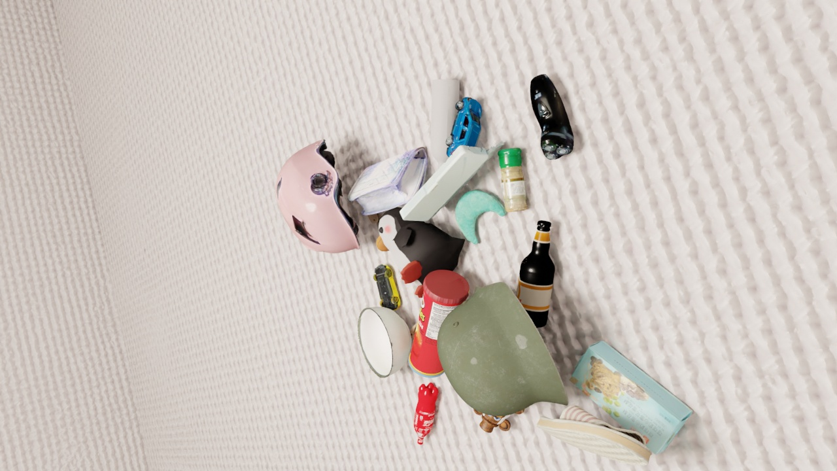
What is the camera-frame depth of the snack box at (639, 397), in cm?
94.0
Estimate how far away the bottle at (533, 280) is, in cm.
103.0
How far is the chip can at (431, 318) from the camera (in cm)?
116.6
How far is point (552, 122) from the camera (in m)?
0.95
